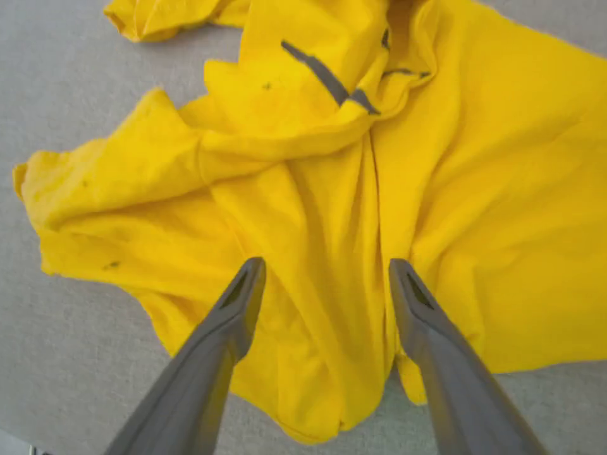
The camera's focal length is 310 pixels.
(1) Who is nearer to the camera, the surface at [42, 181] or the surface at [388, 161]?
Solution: the surface at [388, 161]
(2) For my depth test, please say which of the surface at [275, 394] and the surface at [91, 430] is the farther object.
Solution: the surface at [91, 430]
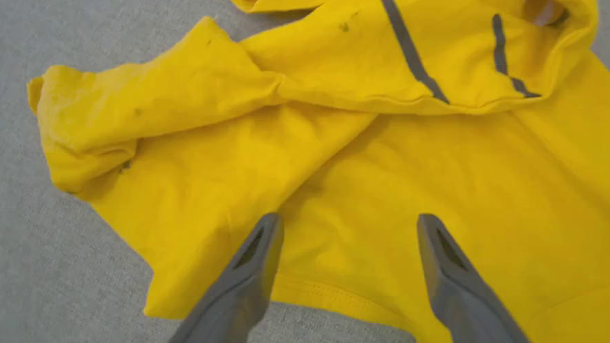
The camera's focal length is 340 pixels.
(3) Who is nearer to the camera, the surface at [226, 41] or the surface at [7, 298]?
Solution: the surface at [226, 41]
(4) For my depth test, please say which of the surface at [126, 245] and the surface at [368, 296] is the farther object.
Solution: the surface at [126, 245]
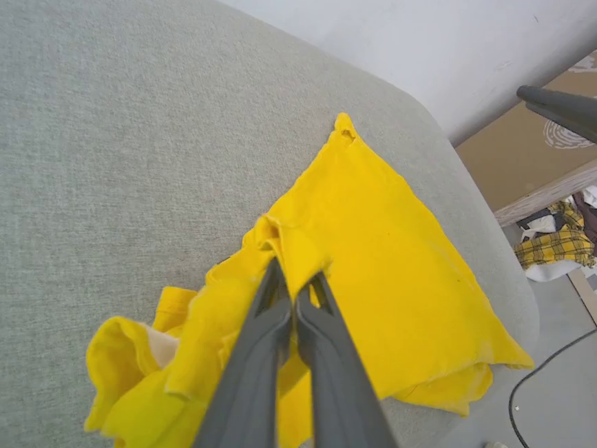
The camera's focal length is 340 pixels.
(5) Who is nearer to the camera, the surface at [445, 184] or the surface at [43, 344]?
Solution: the surface at [43, 344]
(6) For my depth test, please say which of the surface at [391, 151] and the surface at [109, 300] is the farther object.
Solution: the surface at [391, 151]
